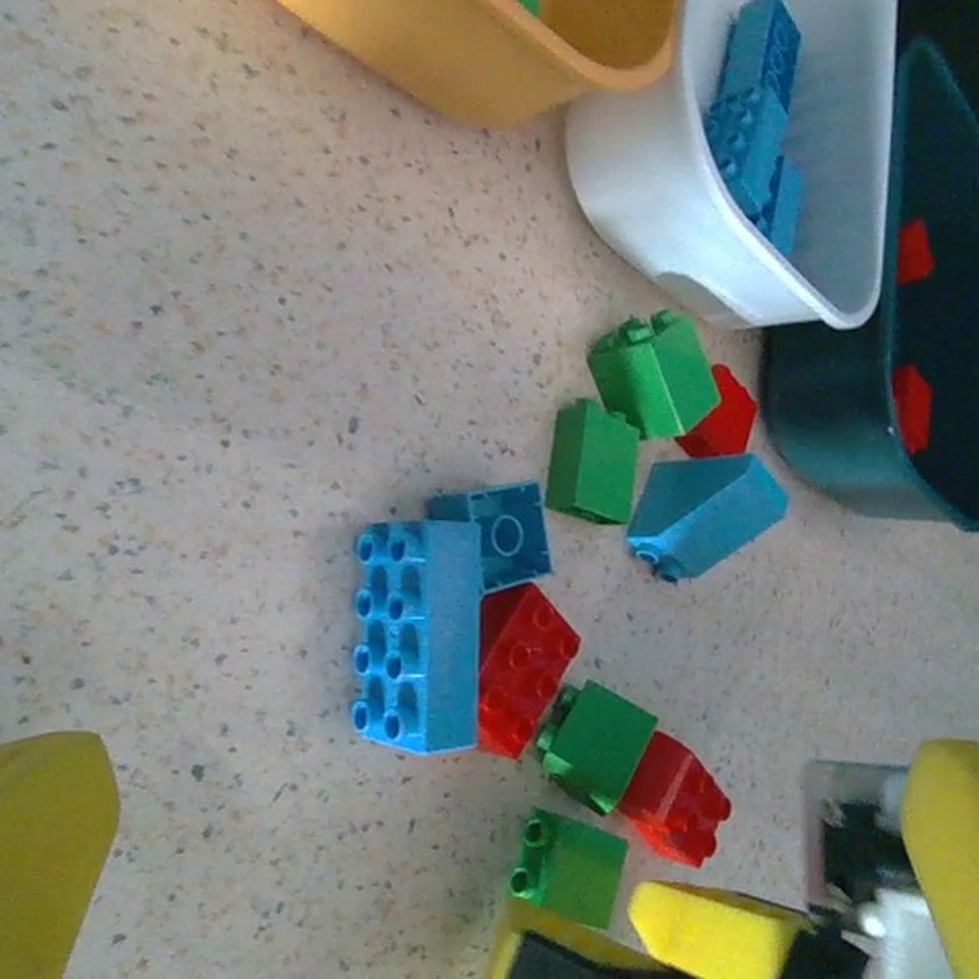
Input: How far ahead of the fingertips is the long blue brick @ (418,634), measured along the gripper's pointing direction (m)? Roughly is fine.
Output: 0.11 meters
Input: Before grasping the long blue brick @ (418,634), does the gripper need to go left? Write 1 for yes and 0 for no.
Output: 1
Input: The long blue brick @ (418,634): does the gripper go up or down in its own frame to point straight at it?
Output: down
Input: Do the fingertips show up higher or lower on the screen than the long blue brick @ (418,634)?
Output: lower
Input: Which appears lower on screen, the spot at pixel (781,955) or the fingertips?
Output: the spot at pixel (781,955)
